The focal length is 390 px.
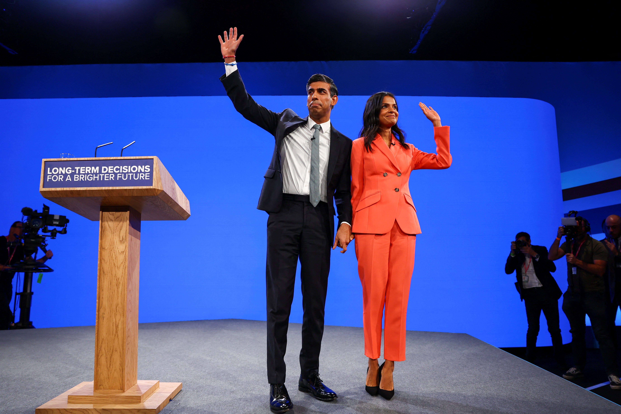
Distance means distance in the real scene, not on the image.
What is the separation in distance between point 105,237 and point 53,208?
3.72 m

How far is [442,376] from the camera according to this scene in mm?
2039

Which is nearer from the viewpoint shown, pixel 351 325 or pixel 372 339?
pixel 372 339

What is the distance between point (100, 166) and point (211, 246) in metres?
3.00

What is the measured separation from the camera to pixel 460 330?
13.3 feet

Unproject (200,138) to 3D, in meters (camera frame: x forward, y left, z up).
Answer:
(4.40, 1.25, 0.78)

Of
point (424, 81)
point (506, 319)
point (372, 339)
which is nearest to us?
point (372, 339)

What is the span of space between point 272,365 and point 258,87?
13.3ft

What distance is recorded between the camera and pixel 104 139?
4.41m

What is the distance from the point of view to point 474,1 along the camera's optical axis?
4.28m

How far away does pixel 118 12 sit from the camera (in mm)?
4457

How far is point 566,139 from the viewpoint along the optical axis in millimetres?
4734

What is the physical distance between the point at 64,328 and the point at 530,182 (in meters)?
4.81

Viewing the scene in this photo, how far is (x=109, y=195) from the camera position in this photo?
134 centimetres

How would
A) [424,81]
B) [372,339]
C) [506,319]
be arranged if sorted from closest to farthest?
[372,339]
[506,319]
[424,81]

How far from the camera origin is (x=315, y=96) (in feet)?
5.99

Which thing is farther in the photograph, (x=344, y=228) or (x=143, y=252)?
(x=143, y=252)

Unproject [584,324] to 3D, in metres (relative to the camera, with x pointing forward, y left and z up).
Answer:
(3.09, -2.19, -0.94)

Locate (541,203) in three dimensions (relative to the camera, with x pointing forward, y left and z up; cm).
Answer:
(419, -250, 4)

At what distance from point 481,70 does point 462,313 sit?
303 cm

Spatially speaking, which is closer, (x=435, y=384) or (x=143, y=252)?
(x=435, y=384)

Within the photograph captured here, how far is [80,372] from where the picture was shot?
2.00 meters

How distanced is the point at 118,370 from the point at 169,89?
169 inches
